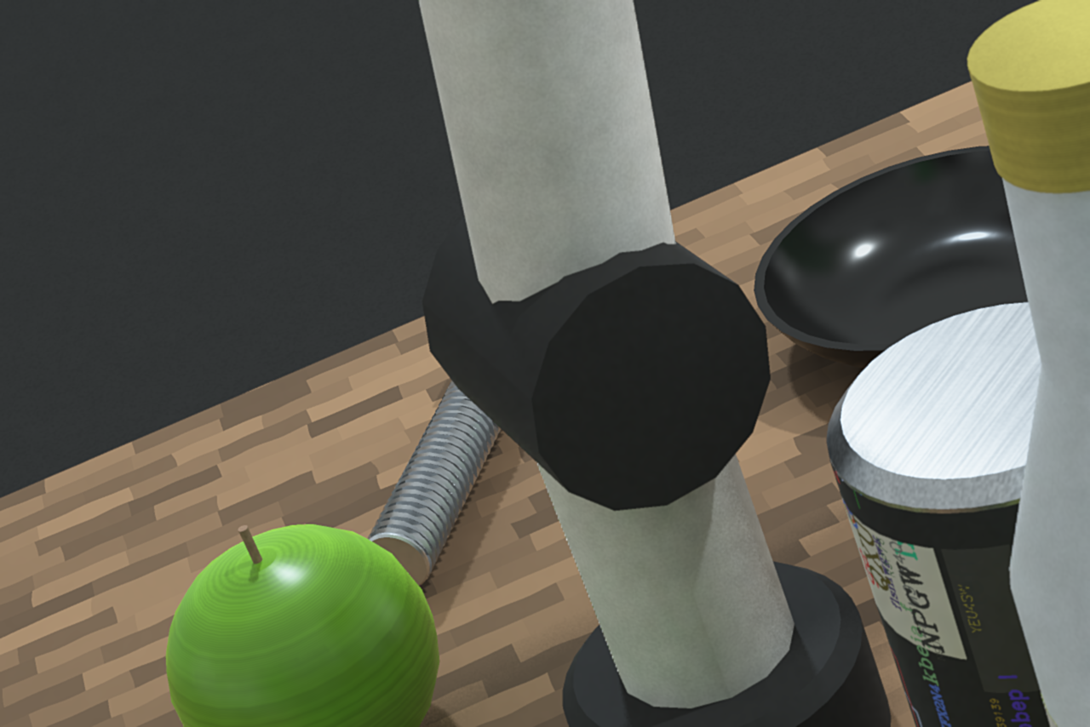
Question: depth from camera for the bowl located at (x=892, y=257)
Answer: That's 806 millimetres.

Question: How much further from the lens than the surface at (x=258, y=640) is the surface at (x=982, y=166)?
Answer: Approximately 156 millimetres.

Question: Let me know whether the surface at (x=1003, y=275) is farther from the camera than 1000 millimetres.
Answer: no

